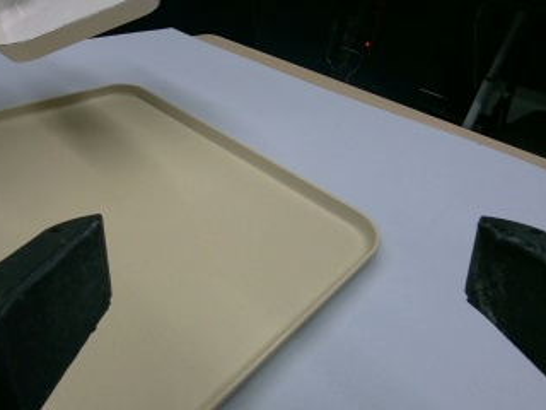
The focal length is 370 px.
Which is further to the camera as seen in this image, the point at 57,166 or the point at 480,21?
the point at 480,21

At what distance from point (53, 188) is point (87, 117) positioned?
13.4 centimetres

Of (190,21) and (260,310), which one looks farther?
(190,21)

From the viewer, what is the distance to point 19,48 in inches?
11.06

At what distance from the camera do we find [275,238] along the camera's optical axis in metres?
0.287

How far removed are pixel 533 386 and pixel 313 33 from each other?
5.789 feet

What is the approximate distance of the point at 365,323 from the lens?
0.779 ft

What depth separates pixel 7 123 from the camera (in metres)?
0.374

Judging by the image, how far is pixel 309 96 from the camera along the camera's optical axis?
1.723 feet

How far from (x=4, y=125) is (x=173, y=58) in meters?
0.293

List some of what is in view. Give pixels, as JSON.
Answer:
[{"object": "dish", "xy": [55, 21]}, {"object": "tray", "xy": [106, 212]}]

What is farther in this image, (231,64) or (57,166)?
(231,64)

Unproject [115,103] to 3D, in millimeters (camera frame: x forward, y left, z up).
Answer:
(439, 191, 123)

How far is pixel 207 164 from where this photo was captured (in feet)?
1.165

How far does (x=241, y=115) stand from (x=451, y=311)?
0.313m

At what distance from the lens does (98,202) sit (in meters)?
0.295

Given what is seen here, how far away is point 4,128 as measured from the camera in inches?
14.38

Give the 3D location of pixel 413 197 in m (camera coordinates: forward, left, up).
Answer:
(0.355, -0.132, 0.007)
